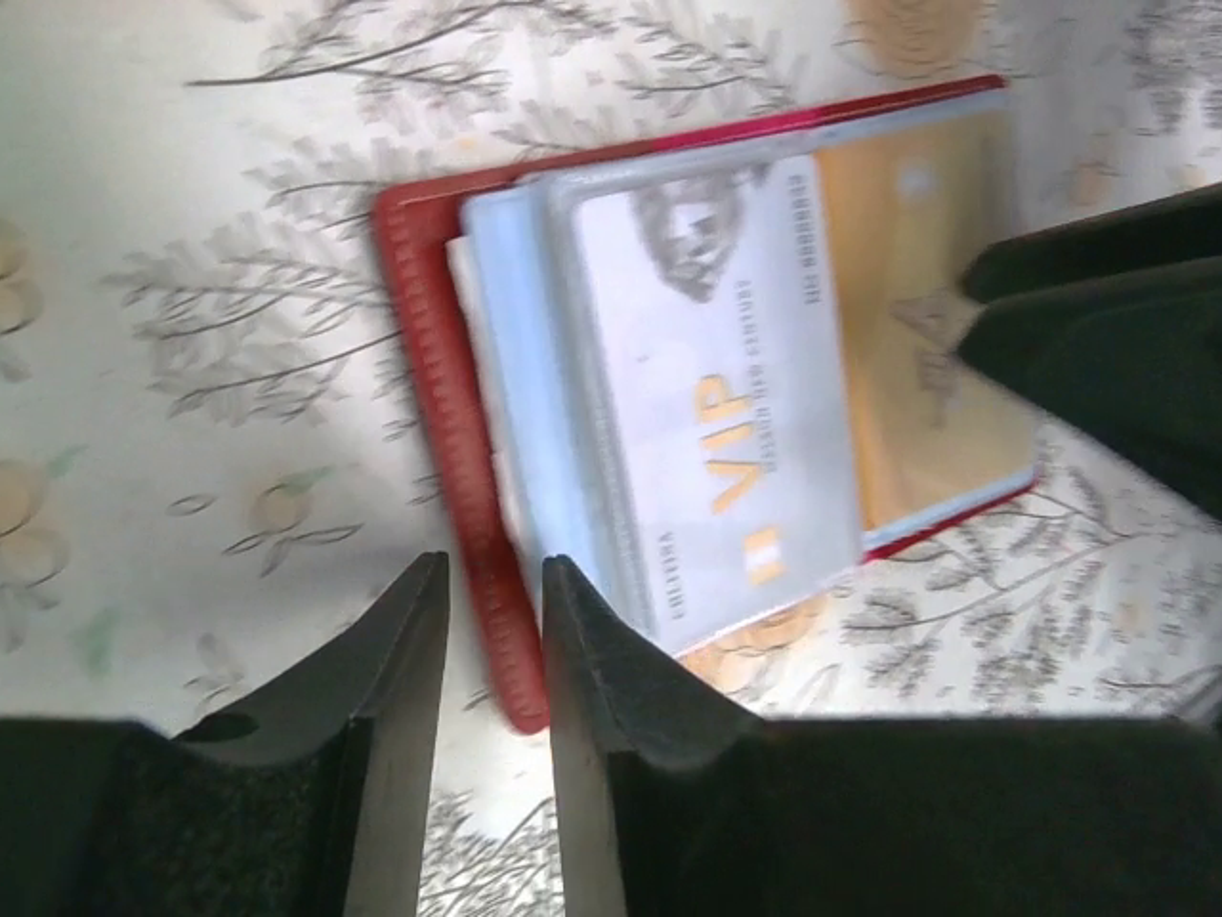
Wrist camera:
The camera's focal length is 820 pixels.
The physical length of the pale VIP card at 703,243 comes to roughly 0.087 m.
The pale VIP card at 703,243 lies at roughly 0.153 m from the camera.
